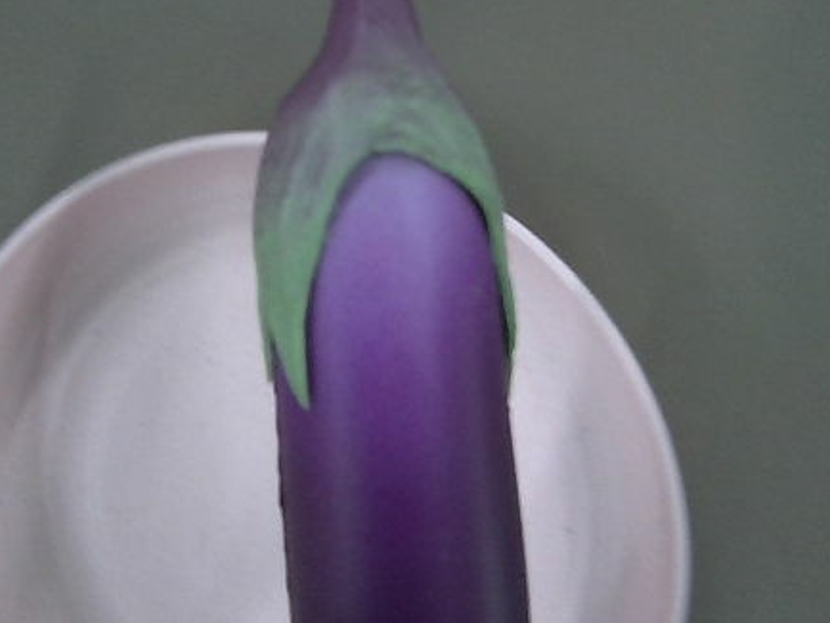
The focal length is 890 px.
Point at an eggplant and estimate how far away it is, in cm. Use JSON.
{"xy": [379, 232], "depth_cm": 11.2}
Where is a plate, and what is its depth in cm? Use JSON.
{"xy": [94, 471], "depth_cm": 26.7}
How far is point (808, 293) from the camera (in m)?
0.24
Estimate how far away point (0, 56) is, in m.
0.27
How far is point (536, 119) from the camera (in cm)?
24.5
